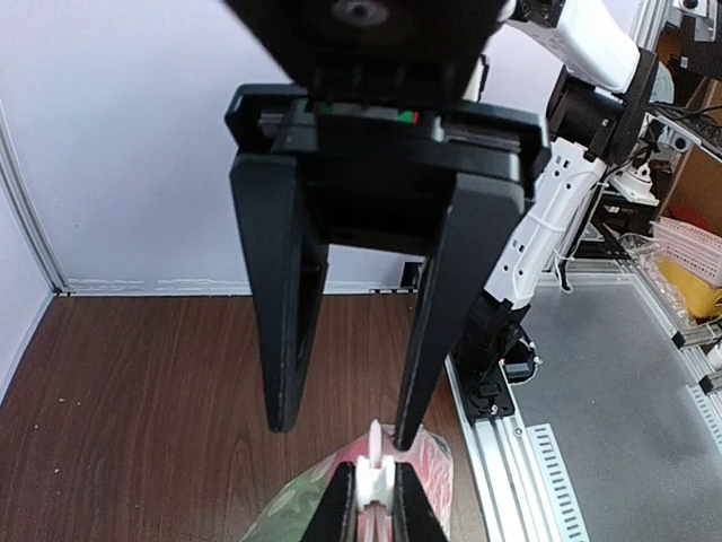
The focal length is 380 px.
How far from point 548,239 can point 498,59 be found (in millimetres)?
283

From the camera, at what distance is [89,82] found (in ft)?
1.278

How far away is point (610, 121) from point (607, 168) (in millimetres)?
52

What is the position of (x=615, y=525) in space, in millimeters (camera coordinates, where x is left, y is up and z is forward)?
(-315, -313, 349)

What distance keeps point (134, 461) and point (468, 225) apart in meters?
0.486

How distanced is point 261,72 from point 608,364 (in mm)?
698

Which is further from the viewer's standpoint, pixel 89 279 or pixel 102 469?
pixel 89 279

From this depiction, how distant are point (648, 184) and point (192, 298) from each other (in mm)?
1347

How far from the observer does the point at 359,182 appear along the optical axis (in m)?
0.106

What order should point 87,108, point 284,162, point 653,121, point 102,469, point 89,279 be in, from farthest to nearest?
point 89,279
point 653,121
point 87,108
point 102,469
point 284,162

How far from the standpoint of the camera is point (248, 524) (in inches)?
13.58

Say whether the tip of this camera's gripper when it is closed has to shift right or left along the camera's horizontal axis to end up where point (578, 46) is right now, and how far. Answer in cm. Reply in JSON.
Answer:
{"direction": "right", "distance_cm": 15.5}

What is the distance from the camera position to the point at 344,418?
0.463m

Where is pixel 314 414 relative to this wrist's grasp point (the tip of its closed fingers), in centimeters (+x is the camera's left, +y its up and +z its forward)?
(7.3, -11.7, 36.9)

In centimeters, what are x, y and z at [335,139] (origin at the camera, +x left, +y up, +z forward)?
(1.0, 3.9, 9.8)

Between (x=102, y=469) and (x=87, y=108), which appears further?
(x=87, y=108)

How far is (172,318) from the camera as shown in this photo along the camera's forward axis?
0.550 meters

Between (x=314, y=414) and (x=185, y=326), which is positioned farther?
(x=185, y=326)

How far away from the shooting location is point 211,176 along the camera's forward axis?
20.61 inches

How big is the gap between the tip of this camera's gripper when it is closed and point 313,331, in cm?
5.9

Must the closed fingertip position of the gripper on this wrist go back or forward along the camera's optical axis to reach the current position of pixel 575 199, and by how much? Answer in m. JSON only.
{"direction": "forward", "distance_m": 0.260}

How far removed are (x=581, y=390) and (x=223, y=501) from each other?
522 millimetres

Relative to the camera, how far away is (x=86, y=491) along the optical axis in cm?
32.7

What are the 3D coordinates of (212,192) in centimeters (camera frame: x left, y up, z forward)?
(24.4, 13.8, 54.0)

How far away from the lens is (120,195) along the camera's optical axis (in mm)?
513

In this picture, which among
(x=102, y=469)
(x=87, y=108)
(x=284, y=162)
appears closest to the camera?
(x=284, y=162)

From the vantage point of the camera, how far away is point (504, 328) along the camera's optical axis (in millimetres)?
424
